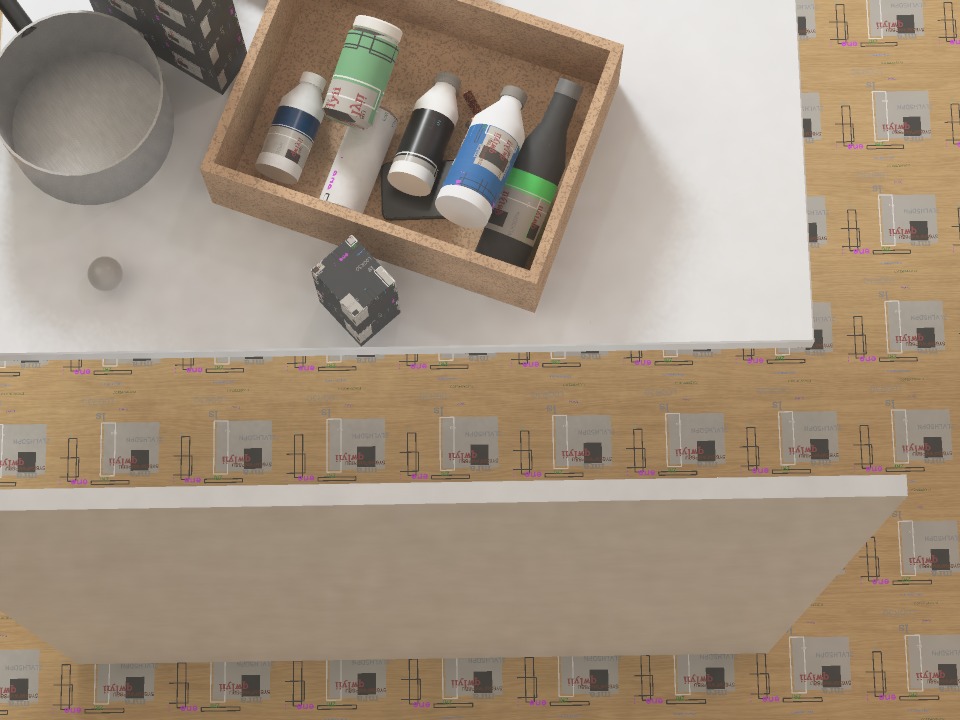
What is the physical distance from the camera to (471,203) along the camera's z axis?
2.565 metres

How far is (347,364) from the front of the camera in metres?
3.377

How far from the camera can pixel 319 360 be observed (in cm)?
337.8

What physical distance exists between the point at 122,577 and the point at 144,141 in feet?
1.612

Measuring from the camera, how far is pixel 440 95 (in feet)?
8.841

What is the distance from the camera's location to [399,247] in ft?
8.590

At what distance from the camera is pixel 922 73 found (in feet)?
11.420

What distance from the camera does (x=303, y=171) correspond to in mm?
2723

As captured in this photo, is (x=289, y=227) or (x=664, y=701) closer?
(x=289, y=227)

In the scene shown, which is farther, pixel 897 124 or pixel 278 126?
pixel 897 124

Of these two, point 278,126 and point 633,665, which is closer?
point 278,126

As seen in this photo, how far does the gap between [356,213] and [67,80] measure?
16.67 inches

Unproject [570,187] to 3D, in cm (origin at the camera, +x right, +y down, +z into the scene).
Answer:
(10.1, -19.3, 259.2)

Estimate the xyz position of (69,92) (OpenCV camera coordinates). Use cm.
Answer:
(-48.6, -31.7, 274.8)

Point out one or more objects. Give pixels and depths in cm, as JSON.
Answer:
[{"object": "jar", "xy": [362, 72], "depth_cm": 262.7}, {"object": "bottle", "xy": [426, 137], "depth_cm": 266.9}]

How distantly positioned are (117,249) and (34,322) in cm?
12.8

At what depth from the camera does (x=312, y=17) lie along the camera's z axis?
2771 mm

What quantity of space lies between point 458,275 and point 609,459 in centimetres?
76.5
